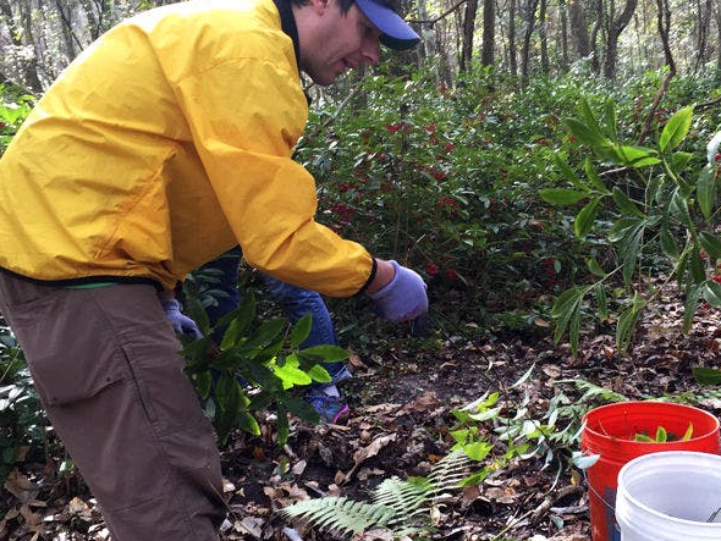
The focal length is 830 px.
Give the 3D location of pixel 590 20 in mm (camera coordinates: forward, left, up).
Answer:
(19125, -5396, 5855)

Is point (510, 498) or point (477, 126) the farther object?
point (477, 126)

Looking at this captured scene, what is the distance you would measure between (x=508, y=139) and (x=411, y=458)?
3.78 metres

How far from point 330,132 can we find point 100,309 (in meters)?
3.22

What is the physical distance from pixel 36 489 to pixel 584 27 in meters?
18.8

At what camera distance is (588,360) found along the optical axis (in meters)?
4.47

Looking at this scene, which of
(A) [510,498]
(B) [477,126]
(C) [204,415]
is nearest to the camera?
(C) [204,415]

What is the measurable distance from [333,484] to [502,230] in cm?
259

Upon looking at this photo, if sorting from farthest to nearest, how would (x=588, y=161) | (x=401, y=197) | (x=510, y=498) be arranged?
(x=401, y=197) → (x=510, y=498) → (x=588, y=161)

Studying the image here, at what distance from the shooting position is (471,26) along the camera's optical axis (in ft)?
34.1

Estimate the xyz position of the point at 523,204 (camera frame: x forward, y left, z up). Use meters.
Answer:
(5.57, -1.11, 0.45)

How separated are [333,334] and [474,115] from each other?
2.97m

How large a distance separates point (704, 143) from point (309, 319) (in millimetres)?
6005

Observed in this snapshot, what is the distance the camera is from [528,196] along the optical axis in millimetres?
5562

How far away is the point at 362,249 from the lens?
7.12 feet

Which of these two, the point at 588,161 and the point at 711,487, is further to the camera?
the point at 711,487

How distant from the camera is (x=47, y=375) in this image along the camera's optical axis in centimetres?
205

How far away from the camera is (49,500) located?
350cm

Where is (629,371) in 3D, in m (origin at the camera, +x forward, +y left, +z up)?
(4.27, -1.42, -0.53)

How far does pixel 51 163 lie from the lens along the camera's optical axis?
2.00 m

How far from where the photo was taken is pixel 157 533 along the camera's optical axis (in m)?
2.05

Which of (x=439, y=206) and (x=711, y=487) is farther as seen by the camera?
(x=439, y=206)

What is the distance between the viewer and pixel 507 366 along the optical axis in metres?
4.57
